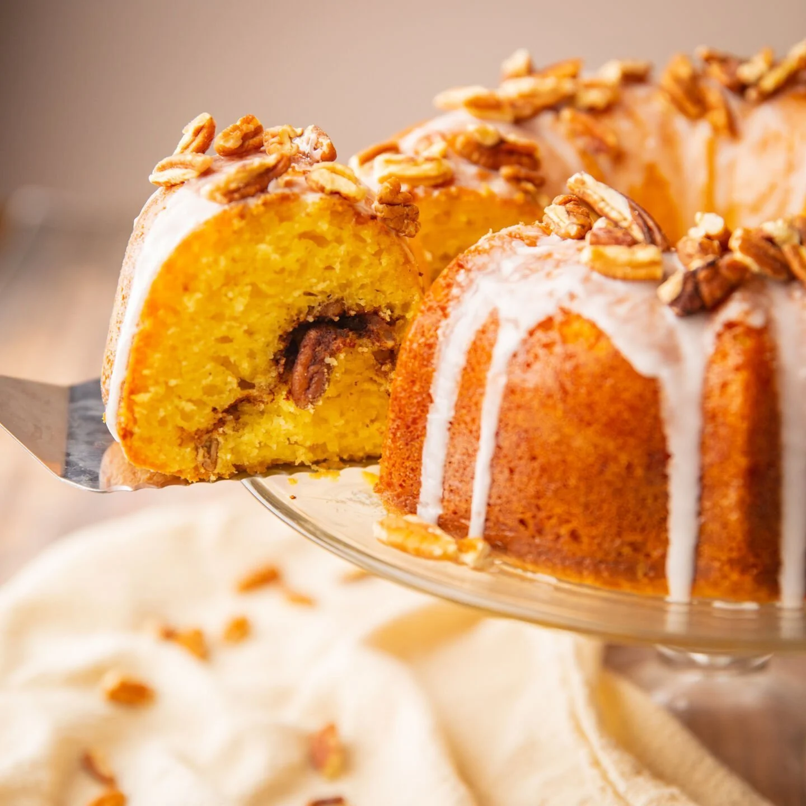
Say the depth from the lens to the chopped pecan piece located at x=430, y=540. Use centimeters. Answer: 40.4 cm
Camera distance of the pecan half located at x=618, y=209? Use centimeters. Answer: 41.1 cm
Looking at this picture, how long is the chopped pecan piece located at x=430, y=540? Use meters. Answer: 0.028 m
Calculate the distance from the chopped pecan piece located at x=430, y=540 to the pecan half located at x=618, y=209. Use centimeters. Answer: 9.3 cm
